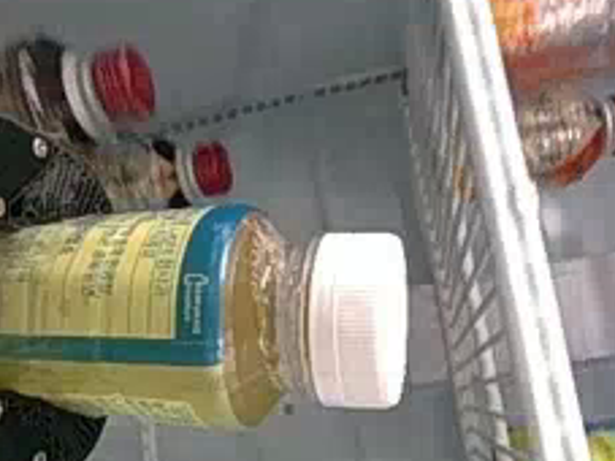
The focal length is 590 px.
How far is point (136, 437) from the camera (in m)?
0.537
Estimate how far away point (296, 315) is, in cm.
13.1
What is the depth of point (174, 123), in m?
0.561
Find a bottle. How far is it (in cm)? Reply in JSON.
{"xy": [155, 315], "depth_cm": 12.7}
